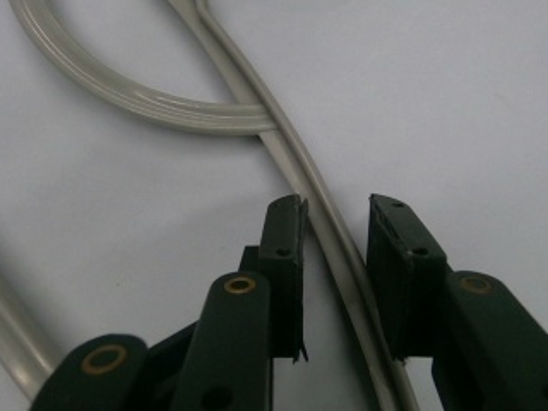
- How far does the point at <464, 393> sit from the point at <446, 19>? [meters]
- Roughly 0.11 metres
- Find the depth of the point at <446, 19>. [meters]
- Roughly 0.12 metres
- Compute the depth of the point at <53, 62> in camera coordinates. [meters]
- Roughly 0.10 metres
- Say which is nearer to the lens: the point at <523, 394> or the point at <458, 221>.
- The point at <523, 394>
- What's the as-the-crow-flies distance from the point at <458, 221> to the point at <53, 62>? [meters]
- Roughly 0.12 metres
- Can you measure the point at <437, 303> to the point at <377, 252>? [meters]
- Roughly 0.02 metres
- Tell me the distance between the camera and the point at <464, 393>. [meters]
- Roughly 0.06 metres
